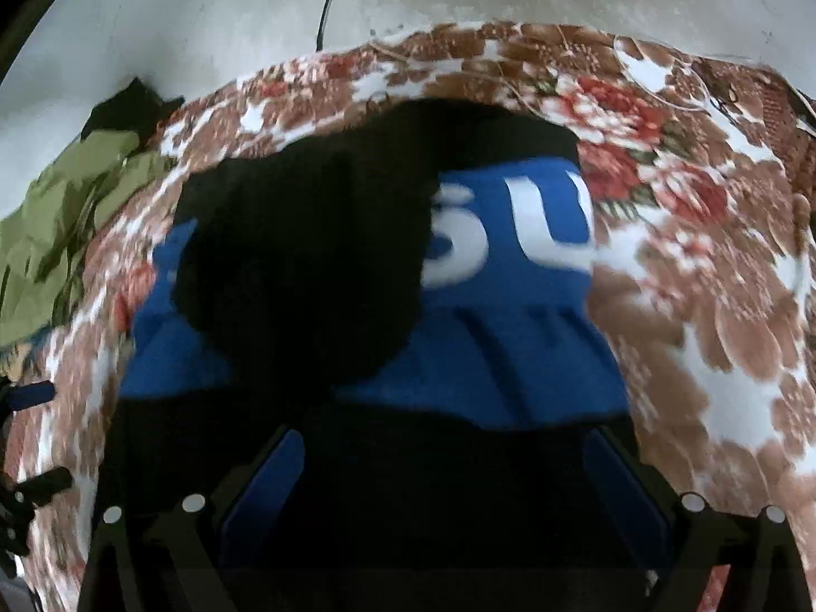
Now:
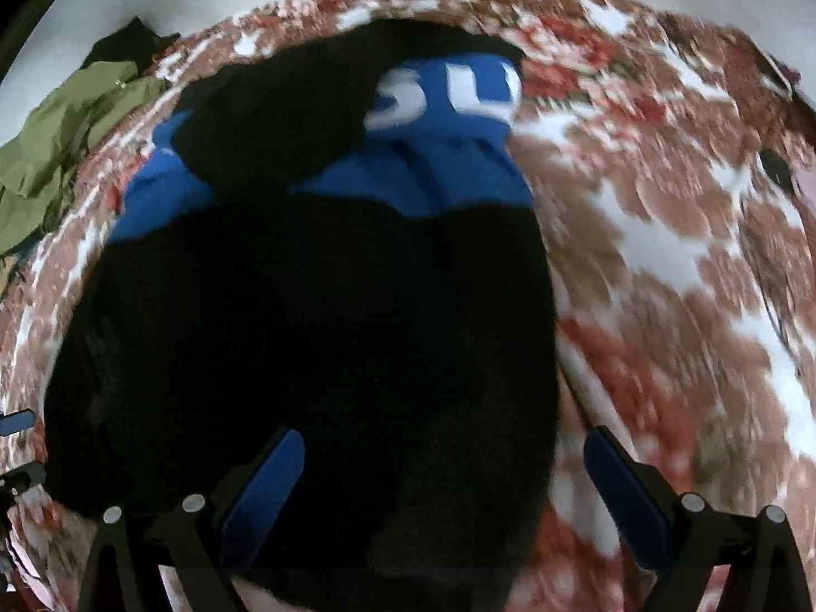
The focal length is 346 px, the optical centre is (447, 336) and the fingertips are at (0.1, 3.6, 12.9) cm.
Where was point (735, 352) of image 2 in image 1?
[795, 494]
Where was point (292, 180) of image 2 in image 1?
[337, 372]
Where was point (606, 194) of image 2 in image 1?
[690, 345]
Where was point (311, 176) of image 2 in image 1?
[363, 372]
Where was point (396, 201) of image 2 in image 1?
[468, 408]
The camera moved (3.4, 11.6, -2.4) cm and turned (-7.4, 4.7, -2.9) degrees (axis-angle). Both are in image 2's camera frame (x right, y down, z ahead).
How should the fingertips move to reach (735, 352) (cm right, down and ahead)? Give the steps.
Same point in image 1: (795, 494)
Lens distortion: too large to triangulate
Depth by eye ≈ 21.7 cm
Right of the camera ≈ 24.4 cm
Down from the camera ≈ 1.4 cm
From the fingertips = (right, down, depth) − fingertips = (24.4, 1.4, 21.7) − (0.1, 3.6, 12.9) = (24.3, -2.2, 8.8) cm
Would closing now pinch that exact spot? no
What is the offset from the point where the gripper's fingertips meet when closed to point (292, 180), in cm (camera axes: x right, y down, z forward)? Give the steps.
Same point in image 1: (337, 372)
Lens distortion: too large to triangulate
Depth by eye ≈ 22.2 cm
Right of the camera ≈ -11.7 cm
Down from the camera ≈ -11.7 cm
From the fingertips = (right, down, depth) − fingertips = (-11.7, -11.7, 22.2) − (0.1, 3.6, 12.9) = (-11.8, -15.3, 9.3) cm
Would closing now pinch that exact spot? no
